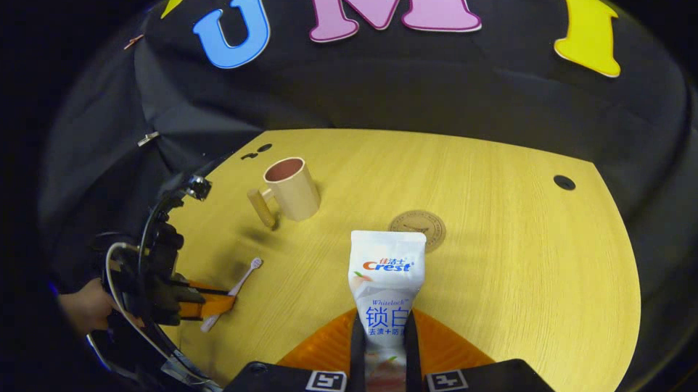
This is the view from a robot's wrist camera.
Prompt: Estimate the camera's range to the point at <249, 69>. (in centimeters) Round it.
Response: 58cm or so.

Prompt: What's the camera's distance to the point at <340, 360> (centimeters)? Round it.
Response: It's 8cm away.

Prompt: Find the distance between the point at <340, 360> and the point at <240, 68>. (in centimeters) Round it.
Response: Somewhere around 82cm.

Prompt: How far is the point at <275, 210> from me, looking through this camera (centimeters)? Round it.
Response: Looks like 47cm.

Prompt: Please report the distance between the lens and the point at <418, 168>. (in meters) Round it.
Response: It's about 0.49m away.

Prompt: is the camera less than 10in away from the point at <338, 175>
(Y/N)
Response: N

